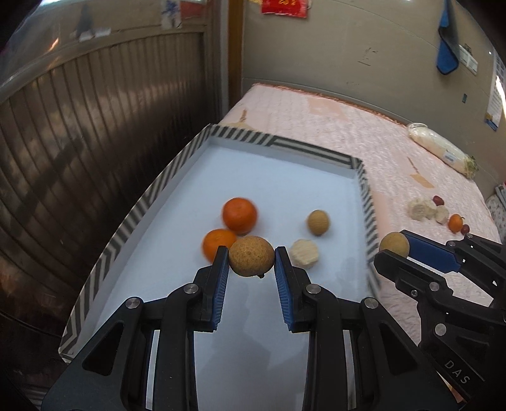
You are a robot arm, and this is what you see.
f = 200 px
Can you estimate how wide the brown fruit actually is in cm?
2.7 cm
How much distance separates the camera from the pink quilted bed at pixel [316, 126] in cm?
36.0 cm
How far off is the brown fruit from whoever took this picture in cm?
10.8 cm
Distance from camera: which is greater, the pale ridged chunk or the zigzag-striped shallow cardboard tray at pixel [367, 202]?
The zigzag-striped shallow cardboard tray
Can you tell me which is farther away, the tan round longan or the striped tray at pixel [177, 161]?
The striped tray
